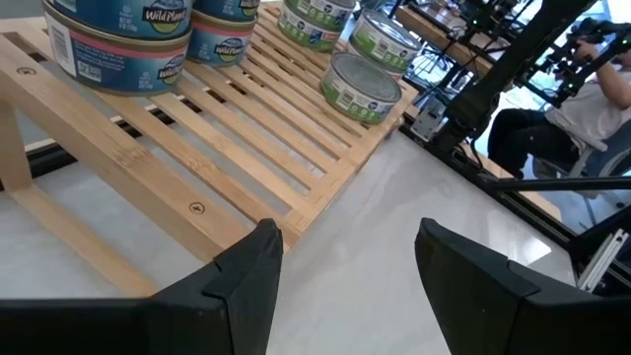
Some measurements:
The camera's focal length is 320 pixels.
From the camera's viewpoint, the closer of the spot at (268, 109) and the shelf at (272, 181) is the shelf at (272, 181).
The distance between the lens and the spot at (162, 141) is 20.5 centimetres.
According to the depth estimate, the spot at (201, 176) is 20.0 centimetres from the camera.
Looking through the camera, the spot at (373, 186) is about 54.8 centimetres away.
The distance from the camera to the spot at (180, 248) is 33.7 centimetres.
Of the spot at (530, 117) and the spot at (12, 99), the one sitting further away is the spot at (530, 117).
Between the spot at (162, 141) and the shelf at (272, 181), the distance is 7.6 centimetres.
